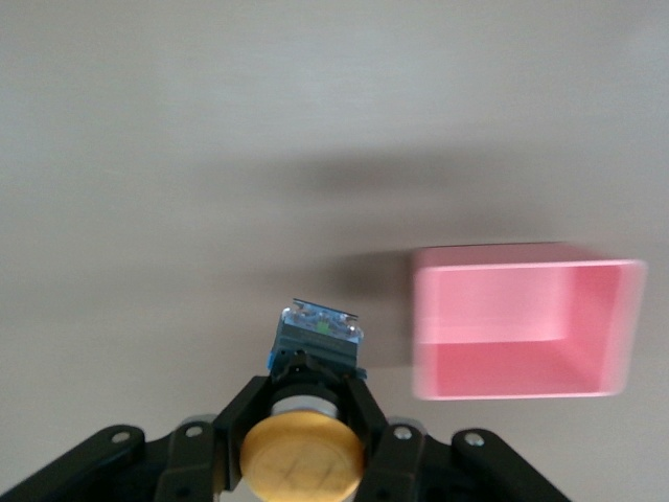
1. Is the spot at pixel x=643, y=91 farther from the camera than the spot at pixel x=418, y=416, or is it the other way around? Use a full sentence.
For the spot at pixel x=643, y=91 versus the spot at pixel x=418, y=416, the deeper object is the spot at pixel x=418, y=416.
2. Is the spot at pixel x=569, y=196 farther from the camera than the spot at pixel x=221, y=454, or is it the other way around? Use a full sentence.
For the spot at pixel x=569, y=196 versus the spot at pixel x=221, y=454, the deeper object is the spot at pixel x=569, y=196.
3. Depth of the spot at pixel x=536, y=136 from the viewer? Use a full sentence.
From where the picture was taken, the spot at pixel x=536, y=136 is about 31.6 cm away.
4. What's the range from the camera to the spot at pixel x=179, y=63? Answer in a sentence.
The distance from the camera to the spot at pixel x=179, y=63 comes out to 30.7 cm.
5. Check whether the distance from the camera to the spot at pixel x=314, y=279 is below 17 cm. Yes or no?
no
